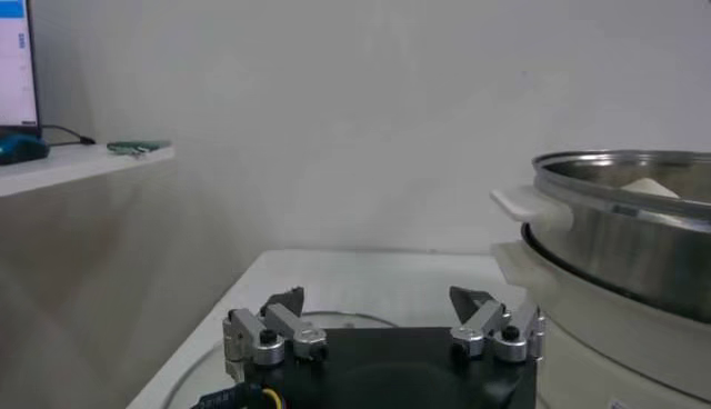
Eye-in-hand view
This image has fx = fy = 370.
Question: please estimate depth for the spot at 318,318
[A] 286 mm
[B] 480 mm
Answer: [B]

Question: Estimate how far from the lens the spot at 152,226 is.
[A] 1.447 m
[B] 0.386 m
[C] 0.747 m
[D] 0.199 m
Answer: [C]

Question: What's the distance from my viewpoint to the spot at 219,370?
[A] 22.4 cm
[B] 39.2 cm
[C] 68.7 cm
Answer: [B]

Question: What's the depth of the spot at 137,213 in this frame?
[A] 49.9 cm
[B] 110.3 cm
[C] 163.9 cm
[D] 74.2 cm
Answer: [D]

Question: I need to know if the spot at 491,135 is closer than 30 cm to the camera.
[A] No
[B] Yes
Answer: [A]

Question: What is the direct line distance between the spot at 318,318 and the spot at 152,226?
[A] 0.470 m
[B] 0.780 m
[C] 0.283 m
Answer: [A]

